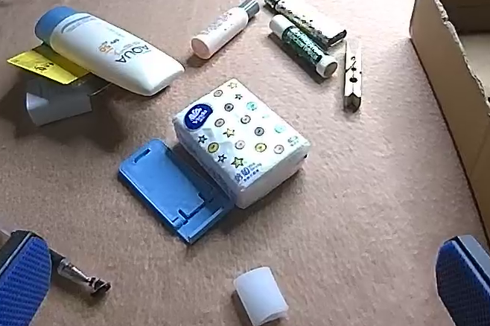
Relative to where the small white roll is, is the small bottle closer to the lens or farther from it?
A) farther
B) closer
A

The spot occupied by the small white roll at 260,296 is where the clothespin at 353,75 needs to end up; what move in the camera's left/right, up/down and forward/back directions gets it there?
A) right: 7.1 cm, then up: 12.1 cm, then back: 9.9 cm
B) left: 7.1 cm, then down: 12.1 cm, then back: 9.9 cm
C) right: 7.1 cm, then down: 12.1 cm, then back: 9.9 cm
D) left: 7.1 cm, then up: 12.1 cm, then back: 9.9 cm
B

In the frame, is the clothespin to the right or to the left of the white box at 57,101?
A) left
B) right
B

